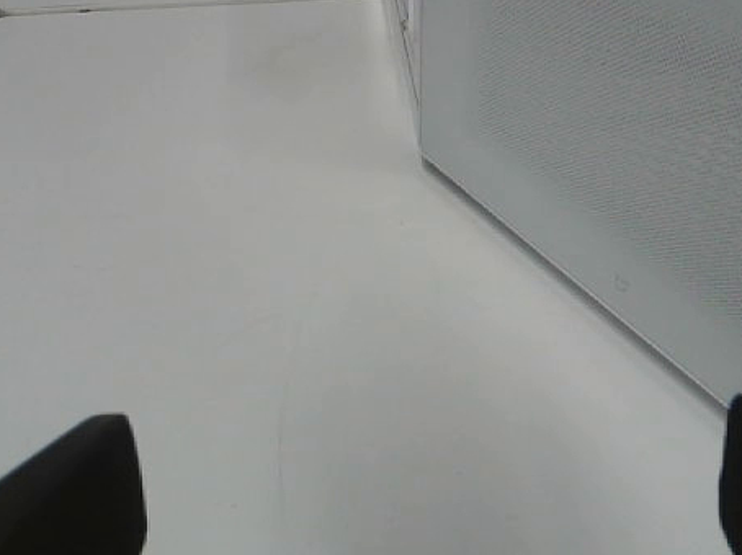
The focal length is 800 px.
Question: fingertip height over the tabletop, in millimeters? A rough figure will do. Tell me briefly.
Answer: To bring its tips level with the tabletop, the hand must descend 256 millimeters.

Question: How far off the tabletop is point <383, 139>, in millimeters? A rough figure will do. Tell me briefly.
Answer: Relative to the tabletop, the height of point <383, 139> is 0 millimeters.

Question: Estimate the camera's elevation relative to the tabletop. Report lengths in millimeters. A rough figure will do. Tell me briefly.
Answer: The lens's height over the tabletop is 365 millimeters.

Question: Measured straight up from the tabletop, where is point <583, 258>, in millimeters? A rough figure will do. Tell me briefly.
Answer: Measured up from the tabletop, point <583, 258> is at 30 millimeters.

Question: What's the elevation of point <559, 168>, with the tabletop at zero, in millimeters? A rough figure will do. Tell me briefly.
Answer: Measured up from the tabletop, point <559, 168> is at 78 millimeters.

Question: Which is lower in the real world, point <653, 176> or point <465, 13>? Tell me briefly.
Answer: Of point <653, 176> and point <465, 13>, point <653, 176> is lower.

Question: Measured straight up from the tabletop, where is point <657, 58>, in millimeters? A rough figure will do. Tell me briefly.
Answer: Relative to the tabletop, the height of point <657, 58> is 169 millimeters.

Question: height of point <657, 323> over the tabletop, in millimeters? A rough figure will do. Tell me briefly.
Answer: Measured up from the tabletop, point <657, 323> is at 25 millimeters.

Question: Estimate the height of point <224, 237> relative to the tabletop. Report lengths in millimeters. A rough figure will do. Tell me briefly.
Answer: Measured up from the tabletop, point <224, 237> is at 0 millimeters.

